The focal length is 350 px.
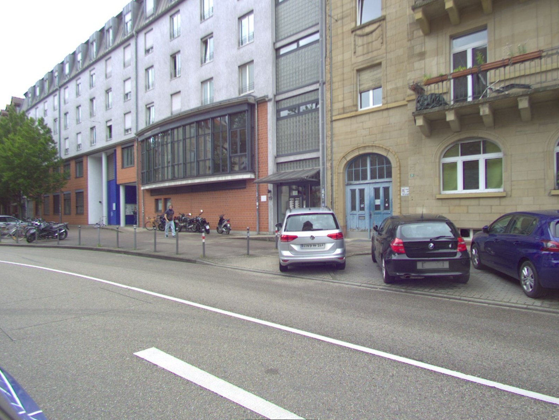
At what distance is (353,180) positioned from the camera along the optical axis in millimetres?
15496

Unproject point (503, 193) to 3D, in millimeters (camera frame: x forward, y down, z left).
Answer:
(11178, -517, -7244)

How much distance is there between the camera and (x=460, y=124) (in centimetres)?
1193

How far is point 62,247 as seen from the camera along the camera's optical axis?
17.5 metres

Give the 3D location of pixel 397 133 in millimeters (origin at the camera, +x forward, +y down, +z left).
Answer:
(13924, -2977, -4734)

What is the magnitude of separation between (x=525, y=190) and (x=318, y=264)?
7393 mm

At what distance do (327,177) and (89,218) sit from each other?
28897 millimetres

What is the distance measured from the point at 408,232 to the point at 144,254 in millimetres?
10360

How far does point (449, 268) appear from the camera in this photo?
664cm

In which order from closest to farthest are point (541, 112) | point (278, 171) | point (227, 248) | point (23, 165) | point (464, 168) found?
point (541, 112)
point (464, 168)
point (227, 248)
point (278, 171)
point (23, 165)

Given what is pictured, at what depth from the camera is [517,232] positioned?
22.6ft

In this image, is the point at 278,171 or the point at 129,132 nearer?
the point at 278,171

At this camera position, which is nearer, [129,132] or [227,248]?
[227,248]

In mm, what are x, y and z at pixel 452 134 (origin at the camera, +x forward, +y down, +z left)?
(12211, -2563, -6117)

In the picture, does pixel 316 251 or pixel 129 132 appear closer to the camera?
pixel 316 251

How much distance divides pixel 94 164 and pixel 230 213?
22438mm

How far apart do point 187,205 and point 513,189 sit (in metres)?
18.6

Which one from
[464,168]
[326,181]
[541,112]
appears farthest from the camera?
[326,181]

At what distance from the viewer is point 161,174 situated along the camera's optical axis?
24.0 meters

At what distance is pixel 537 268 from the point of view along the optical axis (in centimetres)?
580

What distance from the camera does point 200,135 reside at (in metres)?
23.1

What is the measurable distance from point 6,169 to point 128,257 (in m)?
26.4

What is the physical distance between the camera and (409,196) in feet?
44.9
